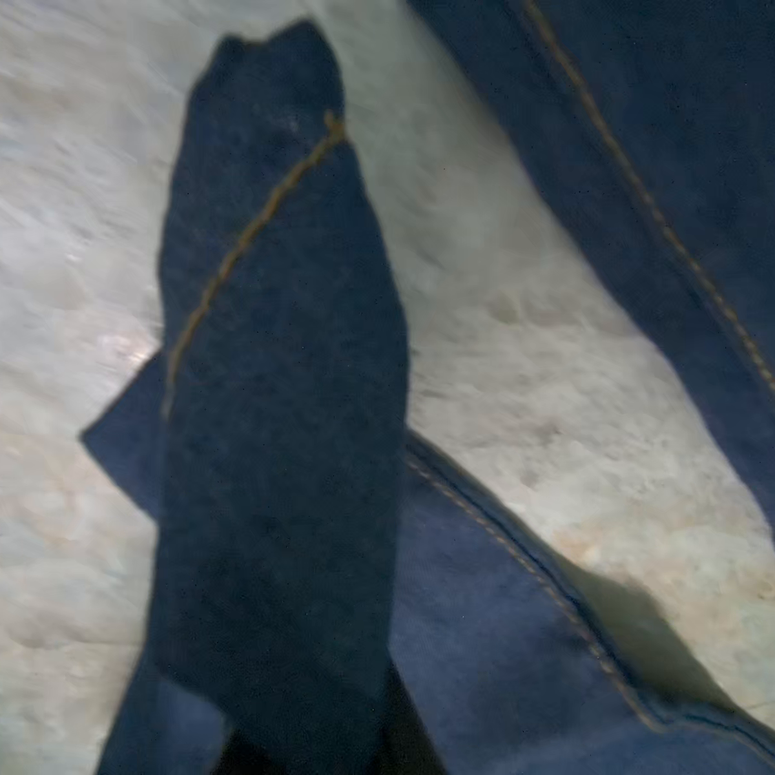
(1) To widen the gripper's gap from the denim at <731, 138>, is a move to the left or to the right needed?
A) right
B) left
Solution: B
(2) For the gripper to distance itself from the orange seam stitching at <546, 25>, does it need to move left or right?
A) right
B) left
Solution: B
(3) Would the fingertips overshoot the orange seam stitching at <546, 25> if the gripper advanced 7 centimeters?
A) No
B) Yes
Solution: B
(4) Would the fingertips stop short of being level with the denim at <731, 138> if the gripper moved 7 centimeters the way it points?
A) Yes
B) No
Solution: B
